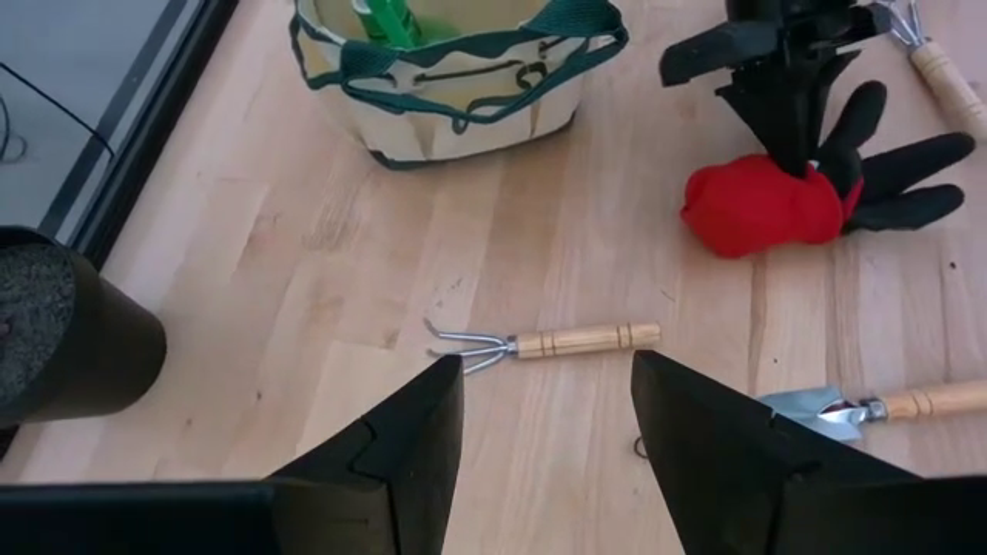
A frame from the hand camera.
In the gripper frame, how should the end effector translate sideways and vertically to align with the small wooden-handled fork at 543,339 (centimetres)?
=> right 1.9 centimeters and down 9.3 centimeters
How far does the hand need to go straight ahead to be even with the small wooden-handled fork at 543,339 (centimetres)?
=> 20.1 centimeters
